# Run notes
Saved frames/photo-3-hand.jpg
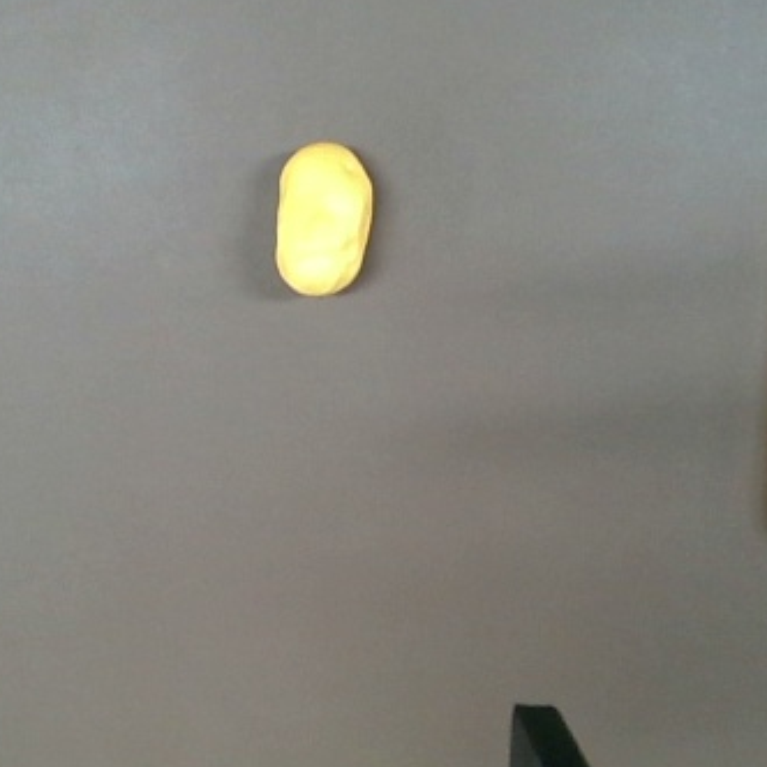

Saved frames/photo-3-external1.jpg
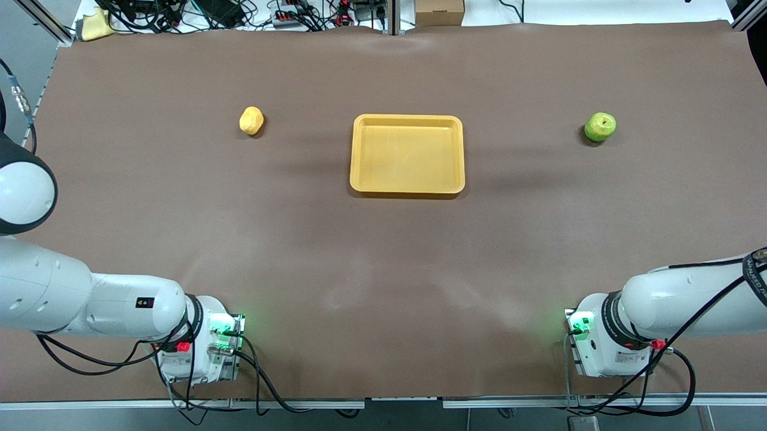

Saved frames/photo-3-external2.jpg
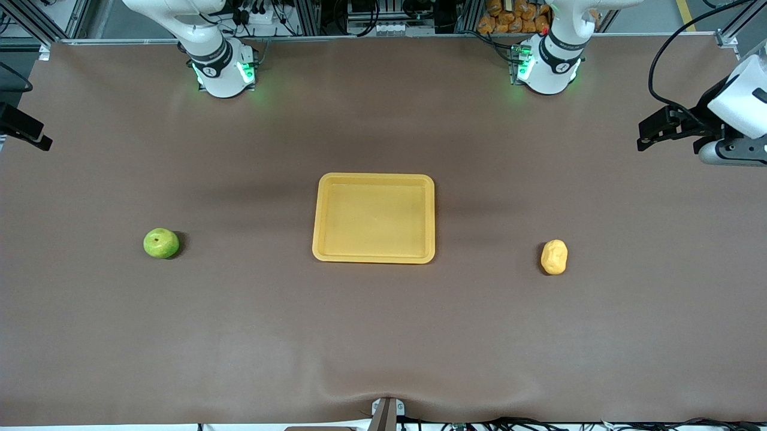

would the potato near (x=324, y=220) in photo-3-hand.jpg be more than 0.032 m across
yes
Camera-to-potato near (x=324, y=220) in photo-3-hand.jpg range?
I'd say 0.540 m.
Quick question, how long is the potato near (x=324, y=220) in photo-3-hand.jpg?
0.095 m, roughly.
